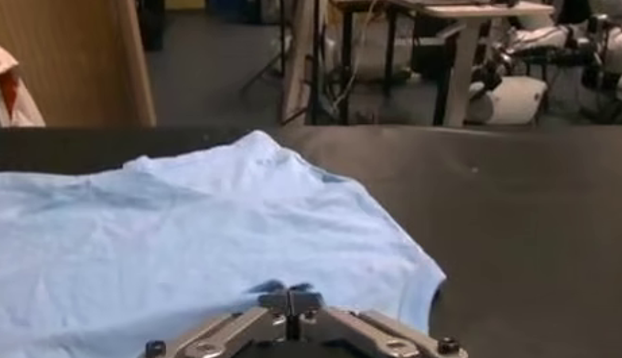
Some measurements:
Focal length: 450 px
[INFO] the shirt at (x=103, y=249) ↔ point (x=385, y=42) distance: 376 cm
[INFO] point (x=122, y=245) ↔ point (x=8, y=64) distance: 98 cm
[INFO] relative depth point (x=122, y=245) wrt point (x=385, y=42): -348 cm
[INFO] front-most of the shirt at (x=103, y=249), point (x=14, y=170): the shirt at (x=103, y=249)
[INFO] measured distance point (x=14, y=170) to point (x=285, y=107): 224 cm
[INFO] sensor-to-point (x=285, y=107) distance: 262 cm
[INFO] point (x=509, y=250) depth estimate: 33 cm
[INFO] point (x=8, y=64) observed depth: 102 cm
